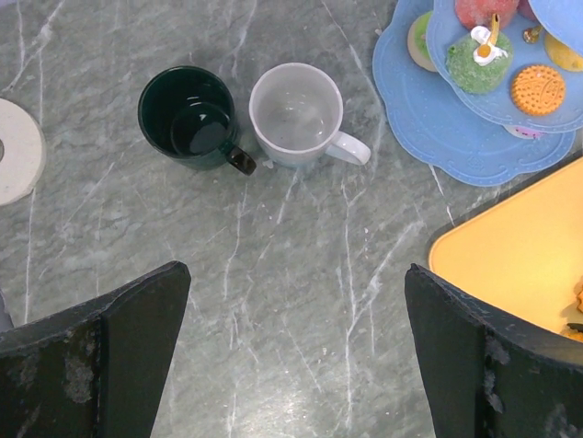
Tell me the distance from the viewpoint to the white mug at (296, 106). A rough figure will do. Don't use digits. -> forty-four centimetres
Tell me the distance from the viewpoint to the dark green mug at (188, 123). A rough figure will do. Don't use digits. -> forty-four centimetres
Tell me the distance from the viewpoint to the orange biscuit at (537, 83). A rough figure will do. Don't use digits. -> thirty-six centimetres
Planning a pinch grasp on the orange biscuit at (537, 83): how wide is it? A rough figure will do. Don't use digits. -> five centimetres
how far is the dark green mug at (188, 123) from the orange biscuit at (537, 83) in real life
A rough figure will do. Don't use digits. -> thirty-five centimetres
